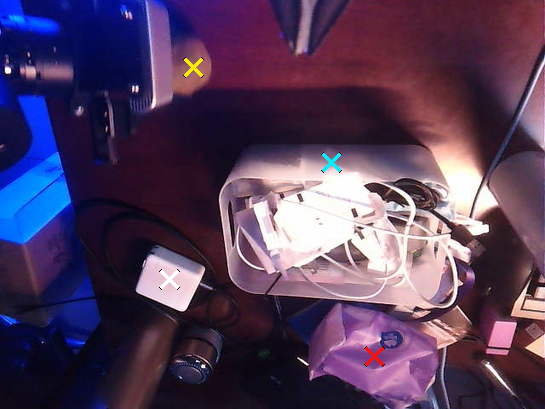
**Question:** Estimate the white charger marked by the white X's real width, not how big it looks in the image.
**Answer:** 3.1 inches

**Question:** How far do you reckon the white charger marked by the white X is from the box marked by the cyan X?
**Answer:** 11.4 inches

